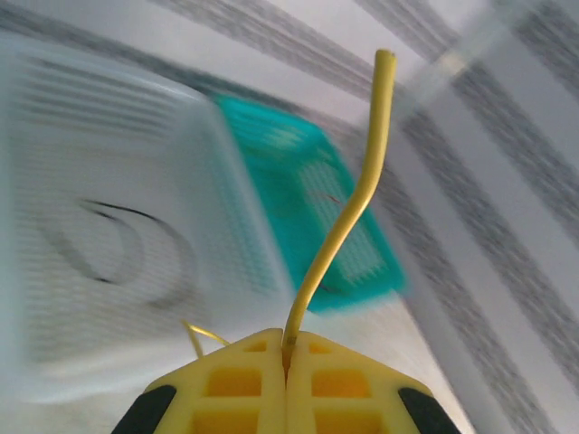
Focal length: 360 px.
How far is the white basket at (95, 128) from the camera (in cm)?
41.5
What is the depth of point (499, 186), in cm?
68.4
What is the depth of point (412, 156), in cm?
80.2
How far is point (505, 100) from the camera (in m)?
0.67
